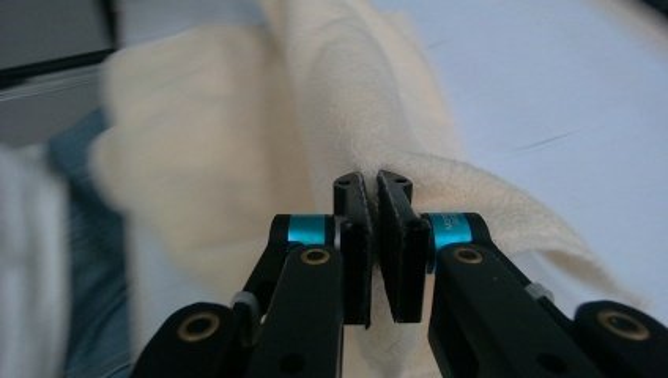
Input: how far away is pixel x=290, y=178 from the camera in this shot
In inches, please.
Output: about 9.8 inches
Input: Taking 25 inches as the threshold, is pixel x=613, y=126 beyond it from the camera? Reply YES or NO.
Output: NO
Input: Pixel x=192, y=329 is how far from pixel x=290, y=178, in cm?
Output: about 19.7 centimetres
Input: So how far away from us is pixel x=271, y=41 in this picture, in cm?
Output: about 32.8 centimetres
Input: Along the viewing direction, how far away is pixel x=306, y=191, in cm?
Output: about 24.3 centimetres
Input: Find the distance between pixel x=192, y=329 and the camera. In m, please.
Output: about 0.054 metres
